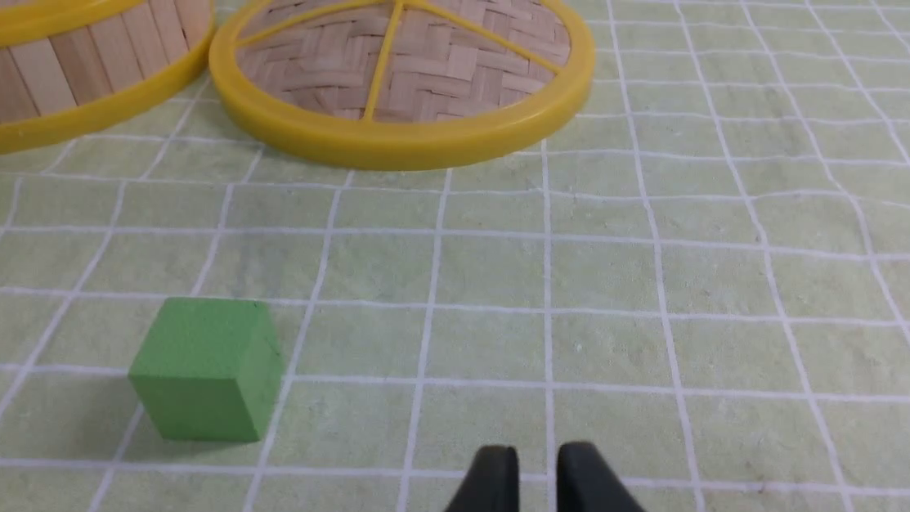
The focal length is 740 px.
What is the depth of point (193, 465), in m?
0.25
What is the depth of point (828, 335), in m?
0.30
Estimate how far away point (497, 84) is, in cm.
39.8
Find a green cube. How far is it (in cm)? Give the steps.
Pixel: (208, 362)
Edges: (131, 367), (282, 372)
Size in pixels = √((282 - 131)² + (372 - 367)²) = 151 px
Actual size ≈ 5.2 cm
Depth = focal length × actual size / size in pixels = 740 × 5.2 / 151 = 25.5 cm
